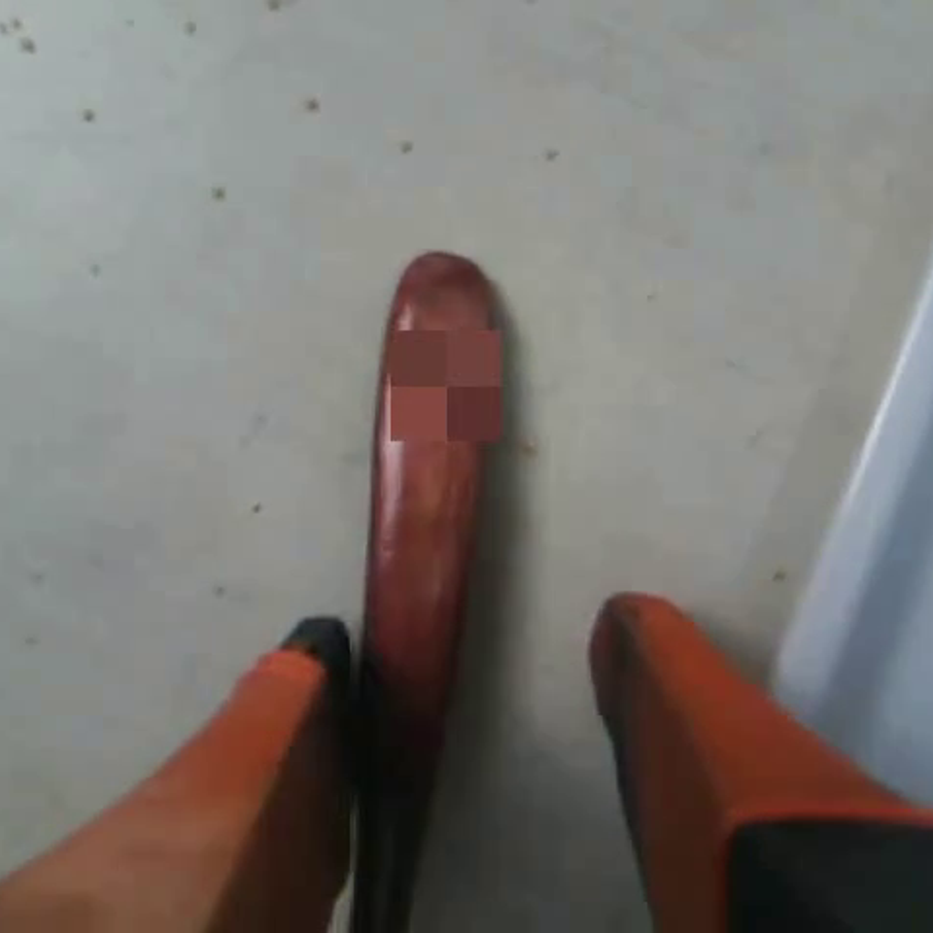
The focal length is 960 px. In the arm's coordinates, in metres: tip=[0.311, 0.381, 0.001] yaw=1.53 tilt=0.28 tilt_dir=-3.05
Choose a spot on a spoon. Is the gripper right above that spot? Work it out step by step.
Spoon: at (432, 496)
Going straight down, the gripper lands at: (486, 679)
Offset right in the image ≈ -0.007 m
Offset up in the image ≈ 0.026 m
Image right, in the arm's axes = (cos(yaw), sin(yaw)) = (cos(1.53), sin(1.53)) = (0.041, 0.999)
Image up, in the arm's axes = (-sin(yaw), cos(yaw)) = (-0.999, 0.041)
Move = offset right × image right + offset up × image up = -0.007 × (0.041, 0.999) + 0.026 × (-0.999, 0.041) = (-0.026, -0.006) m
Goal = tip + move = (0.311, 0.381) + (-0.026, -0.006) = (0.285, 0.375) m
Length of the move = √((-0.026)² + (-0.006)²) = 0.027 m
Lined up (within 0.02 m)? 0.027 ≥ 0.02, so no
